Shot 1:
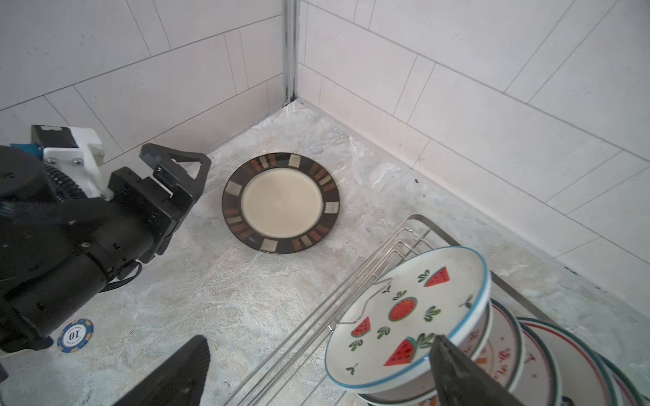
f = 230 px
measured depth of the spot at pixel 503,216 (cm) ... 48.4
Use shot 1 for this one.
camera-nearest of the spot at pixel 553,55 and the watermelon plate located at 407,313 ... watermelon plate located at 407,313
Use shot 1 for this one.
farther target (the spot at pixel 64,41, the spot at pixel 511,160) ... spot at pixel 511,160
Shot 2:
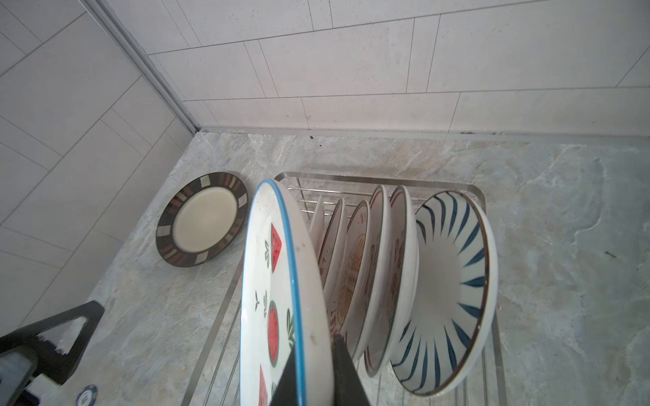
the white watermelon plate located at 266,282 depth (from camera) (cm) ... 18.2
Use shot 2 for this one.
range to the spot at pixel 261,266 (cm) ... 19.7
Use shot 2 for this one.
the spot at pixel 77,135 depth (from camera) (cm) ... 49.8
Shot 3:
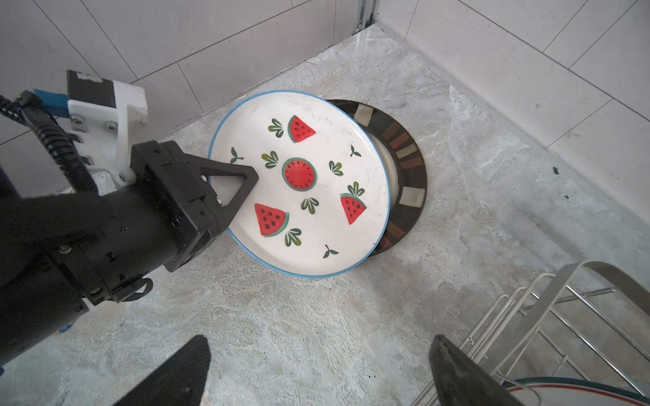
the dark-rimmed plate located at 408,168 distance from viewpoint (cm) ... 29.7
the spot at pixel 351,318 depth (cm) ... 25.6
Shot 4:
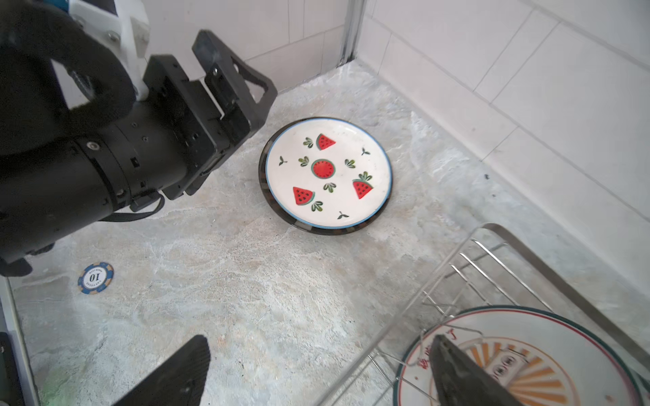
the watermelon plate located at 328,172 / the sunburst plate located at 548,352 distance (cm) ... 31.8
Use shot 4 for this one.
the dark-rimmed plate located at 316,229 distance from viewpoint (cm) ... 33.2
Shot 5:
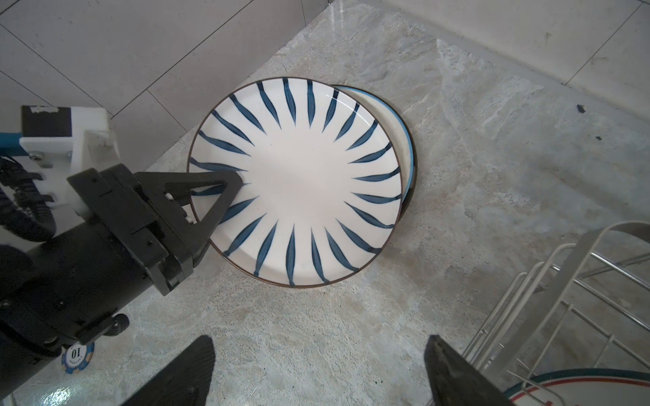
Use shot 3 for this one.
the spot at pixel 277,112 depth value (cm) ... 26.9
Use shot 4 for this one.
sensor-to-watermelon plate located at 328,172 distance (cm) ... 38.3
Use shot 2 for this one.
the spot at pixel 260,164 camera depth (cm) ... 56.8
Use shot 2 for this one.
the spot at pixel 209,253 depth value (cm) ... 45.8
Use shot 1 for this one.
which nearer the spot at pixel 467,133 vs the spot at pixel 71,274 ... spot at pixel 71,274
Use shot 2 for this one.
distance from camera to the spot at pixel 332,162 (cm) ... 51.8
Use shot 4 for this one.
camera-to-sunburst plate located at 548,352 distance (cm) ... 20.8
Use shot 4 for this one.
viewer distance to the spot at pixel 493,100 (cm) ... 39.7
